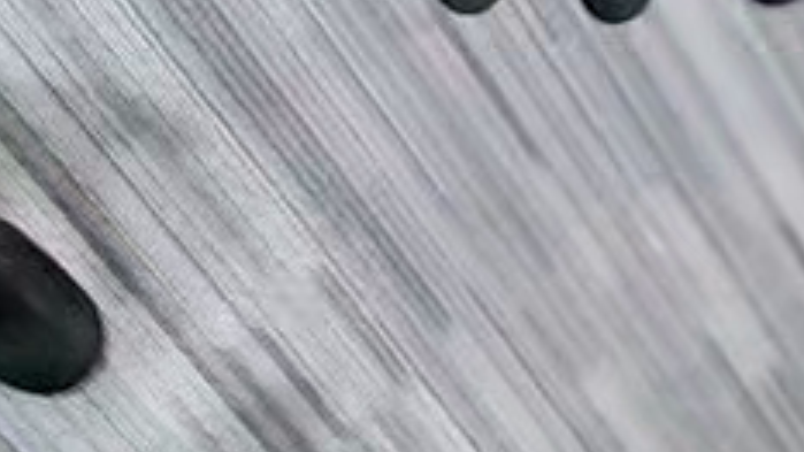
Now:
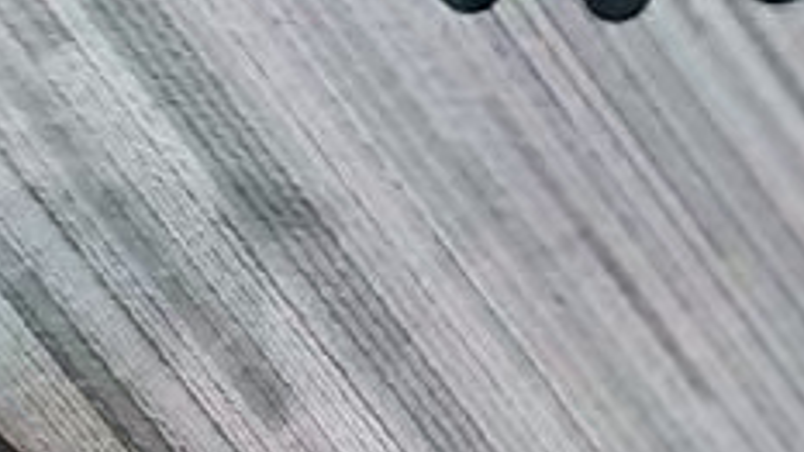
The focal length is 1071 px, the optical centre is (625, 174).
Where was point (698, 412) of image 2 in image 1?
[535, 175]
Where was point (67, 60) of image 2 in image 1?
out of view
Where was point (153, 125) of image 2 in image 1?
out of view
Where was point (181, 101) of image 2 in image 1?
out of view
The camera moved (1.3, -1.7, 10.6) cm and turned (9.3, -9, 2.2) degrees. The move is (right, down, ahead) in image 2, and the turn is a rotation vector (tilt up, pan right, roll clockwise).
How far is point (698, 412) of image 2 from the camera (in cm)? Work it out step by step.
Match in image 1: (535, 175)
Lens distortion: small
Corrected for the turn = (535, 175) rotated by (-9.3, 9, -2.2) degrees = (707, 351)
Parallax in y = 351 − 412 = -61 px
Pixels from centre = 351 − 174 = 177 px
Depth = (focal length × move down − pixels from centre × move ahead) ÷ parallax = (1071 × (-1.7) − 177 × 10.6) ÷ (-61) = (-1820.7 − 1876.2) ÷ (-61) = -3696.9 ÷ (-61) = 60.6 cm
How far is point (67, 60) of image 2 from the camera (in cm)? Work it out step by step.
Match in image 1: out of view, so can't triangulate
Estimated depth ≈ 50.7 cm
